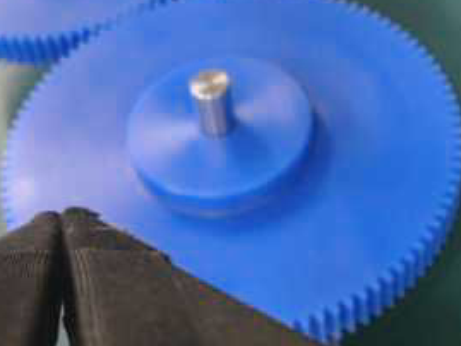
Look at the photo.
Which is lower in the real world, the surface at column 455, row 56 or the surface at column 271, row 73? the surface at column 455, row 56
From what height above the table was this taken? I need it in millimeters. around 324 millimeters
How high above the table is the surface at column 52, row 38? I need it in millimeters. around 49 millimeters
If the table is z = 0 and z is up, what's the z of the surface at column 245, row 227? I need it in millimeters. around 51 millimeters
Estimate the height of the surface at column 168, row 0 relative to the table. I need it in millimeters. around 53 millimeters
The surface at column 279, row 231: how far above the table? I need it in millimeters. around 51 millimeters
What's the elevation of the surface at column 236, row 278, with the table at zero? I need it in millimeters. around 49 millimeters
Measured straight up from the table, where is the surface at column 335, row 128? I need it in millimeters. around 52 millimeters
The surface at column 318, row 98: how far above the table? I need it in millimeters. around 52 millimeters
